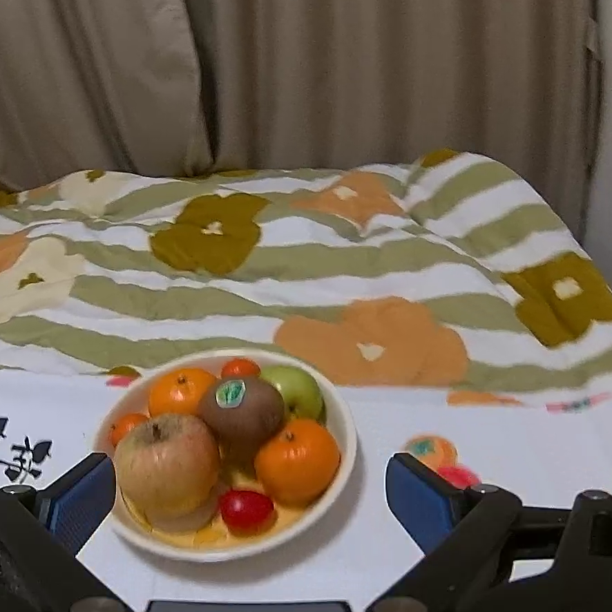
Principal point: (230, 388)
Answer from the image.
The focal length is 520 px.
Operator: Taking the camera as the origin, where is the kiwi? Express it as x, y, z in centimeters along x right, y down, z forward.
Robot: [0.0, 4.7, 33.4]
